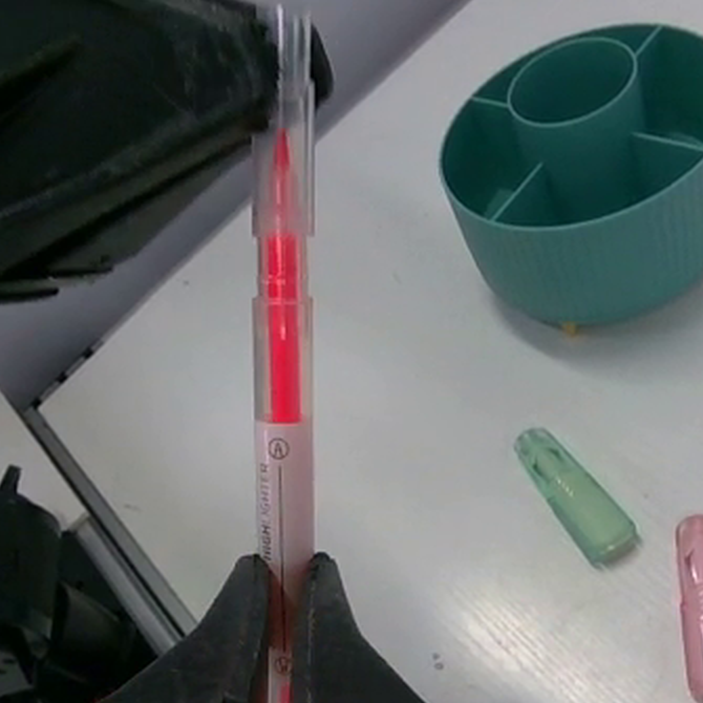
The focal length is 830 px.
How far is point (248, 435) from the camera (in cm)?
54.0
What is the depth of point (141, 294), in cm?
71.1
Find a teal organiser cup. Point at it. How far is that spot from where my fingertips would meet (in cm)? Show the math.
Where the fingertips would meet: pixel (287, 580), depth ~ 14.9 cm
Teal organiser cup: pixel (592, 156), depth ~ 40.1 cm
Forward = object depth - fingertip depth = 40.1 - 14.9 = 25.2 cm
Right of the fingertips ~ 13.9 cm
Down from the fingertips ~ -17.5 cm
Total distance = sqrt(forward**2 + right**2 + down**2) = sqrt(25.2**2 + 13.9**2 + (-17.5)**2) = 33.7 cm
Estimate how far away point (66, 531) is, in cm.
55.8
